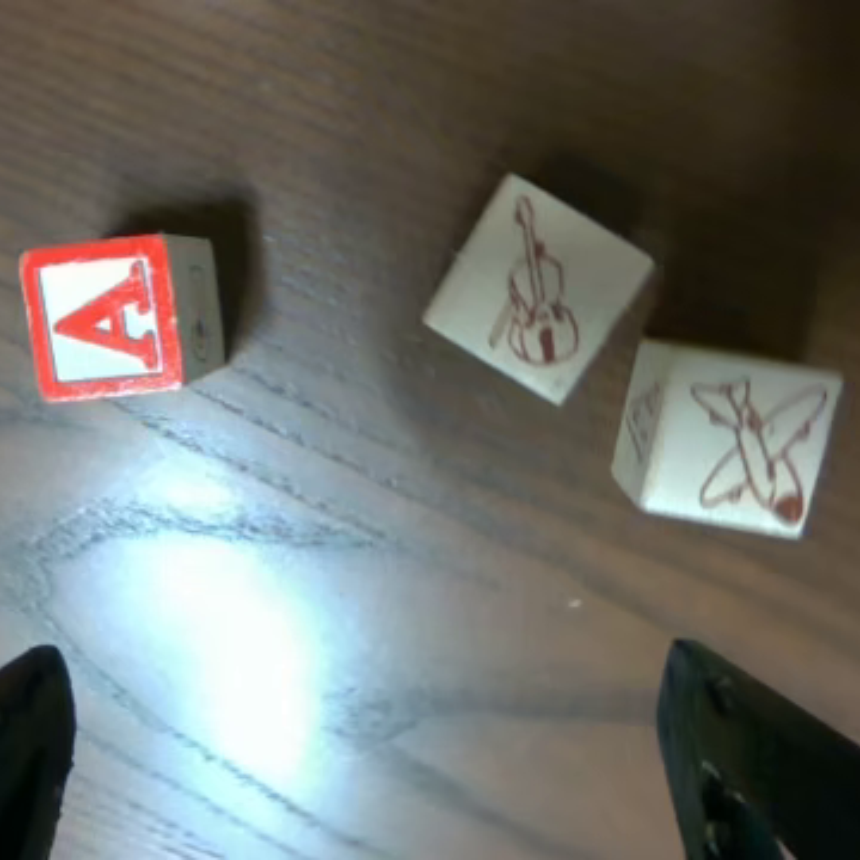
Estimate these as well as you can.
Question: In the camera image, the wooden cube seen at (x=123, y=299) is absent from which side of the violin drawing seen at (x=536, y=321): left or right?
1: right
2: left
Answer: 1: right

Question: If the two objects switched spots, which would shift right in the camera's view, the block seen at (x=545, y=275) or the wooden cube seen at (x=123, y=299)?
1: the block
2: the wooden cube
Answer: 2: the wooden cube

